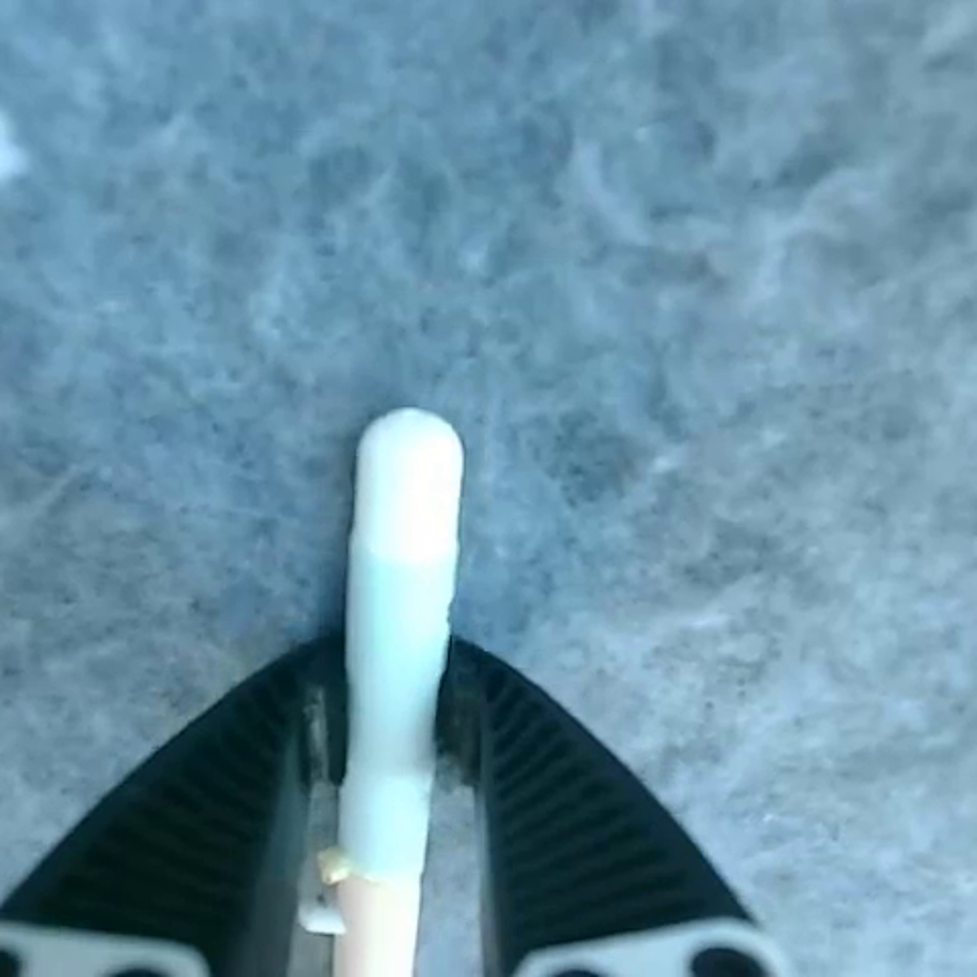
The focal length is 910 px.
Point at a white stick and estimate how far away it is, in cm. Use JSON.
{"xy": [408, 458], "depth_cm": 9.6}
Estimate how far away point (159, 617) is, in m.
0.113
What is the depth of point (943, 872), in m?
0.130
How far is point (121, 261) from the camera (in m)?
0.090
